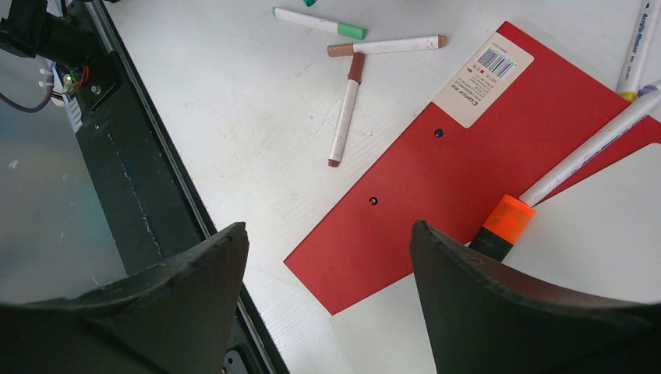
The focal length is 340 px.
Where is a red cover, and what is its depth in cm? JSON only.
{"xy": [439, 179], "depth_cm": 30.1}
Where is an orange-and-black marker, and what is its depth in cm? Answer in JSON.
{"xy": [506, 224], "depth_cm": 26.7}
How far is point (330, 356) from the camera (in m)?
0.336
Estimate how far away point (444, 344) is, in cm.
10.5
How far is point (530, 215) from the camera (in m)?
0.263
